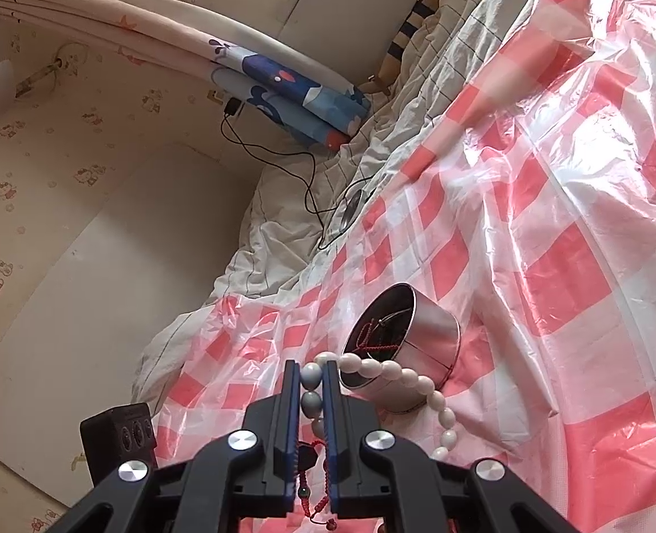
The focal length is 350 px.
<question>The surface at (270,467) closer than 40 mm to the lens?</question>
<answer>No</answer>
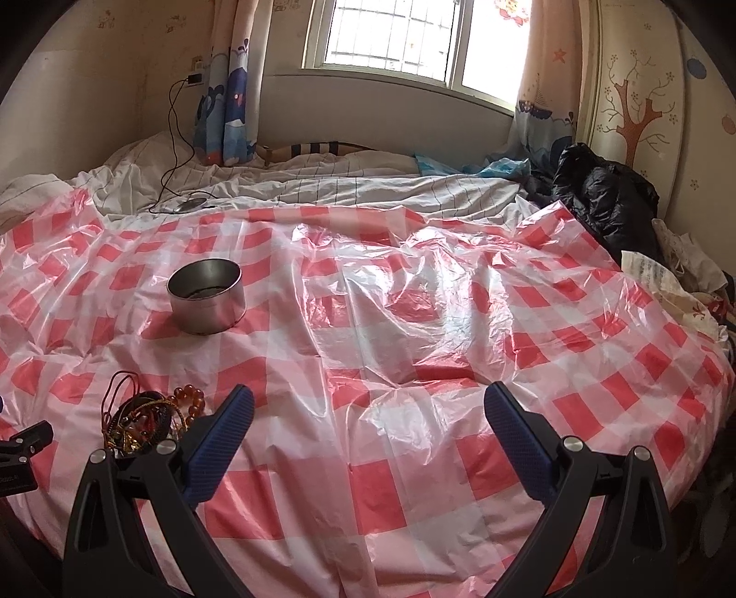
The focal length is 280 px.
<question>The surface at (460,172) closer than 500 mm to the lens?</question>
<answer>No</answer>
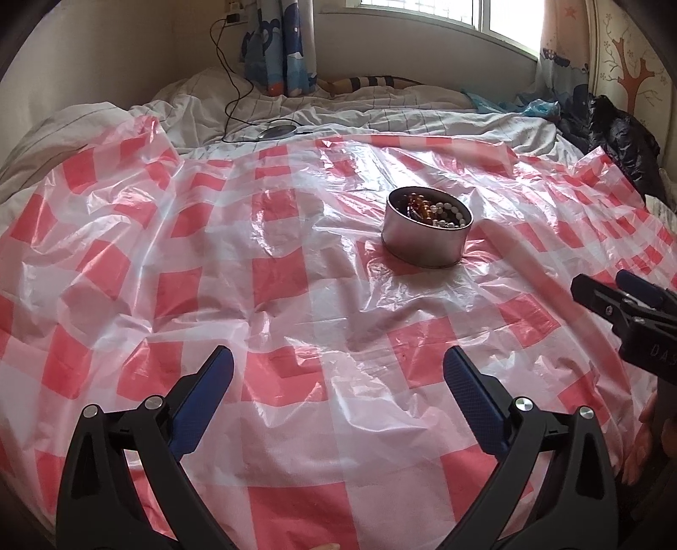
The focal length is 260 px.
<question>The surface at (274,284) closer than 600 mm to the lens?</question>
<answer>Yes</answer>
